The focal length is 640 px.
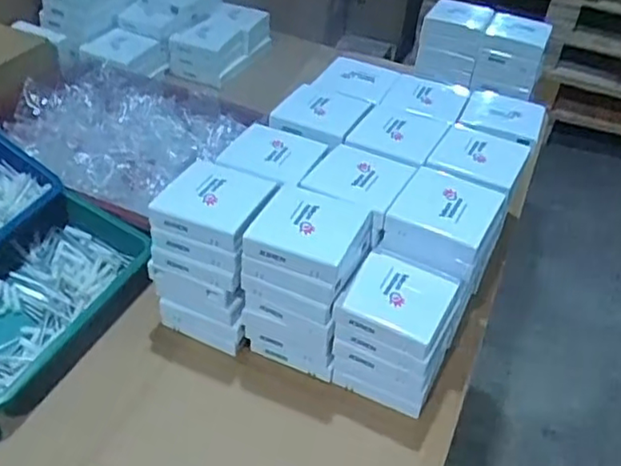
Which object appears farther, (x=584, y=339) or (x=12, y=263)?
(x=584, y=339)

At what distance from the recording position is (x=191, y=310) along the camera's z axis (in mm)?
594

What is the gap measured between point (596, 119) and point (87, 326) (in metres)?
1.851

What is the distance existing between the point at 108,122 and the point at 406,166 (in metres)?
0.423

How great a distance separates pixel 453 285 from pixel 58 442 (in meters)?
0.353

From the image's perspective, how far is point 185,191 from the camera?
1.842ft

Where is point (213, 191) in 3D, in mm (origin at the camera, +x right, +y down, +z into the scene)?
(-85, -36, 562)

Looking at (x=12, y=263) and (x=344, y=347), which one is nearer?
(x=344, y=347)

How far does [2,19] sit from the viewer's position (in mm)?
874

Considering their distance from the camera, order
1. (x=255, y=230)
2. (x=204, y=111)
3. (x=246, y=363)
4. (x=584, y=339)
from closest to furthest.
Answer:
(x=255, y=230) < (x=246, y=363) < (x=204, y=111) < (x=584, y=339)

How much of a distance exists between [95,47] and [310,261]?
58.4 centimetres

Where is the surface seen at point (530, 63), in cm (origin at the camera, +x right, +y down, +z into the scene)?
(30.2, -23.3, 88.2)

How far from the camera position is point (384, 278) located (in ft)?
1.822

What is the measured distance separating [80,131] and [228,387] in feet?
1.349

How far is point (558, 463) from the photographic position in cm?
138.7

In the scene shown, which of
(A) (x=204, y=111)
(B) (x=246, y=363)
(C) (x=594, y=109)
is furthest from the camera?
(C) (x=594, y=109)

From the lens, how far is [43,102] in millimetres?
834

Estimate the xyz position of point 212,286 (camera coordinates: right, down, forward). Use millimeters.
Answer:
(-87, 47, 566)

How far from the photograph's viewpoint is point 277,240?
519 millimetres

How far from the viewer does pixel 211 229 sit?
1.747 feet

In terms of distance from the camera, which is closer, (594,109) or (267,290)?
(267,290)

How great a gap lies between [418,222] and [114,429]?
31.2cm

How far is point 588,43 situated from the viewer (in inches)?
70.39
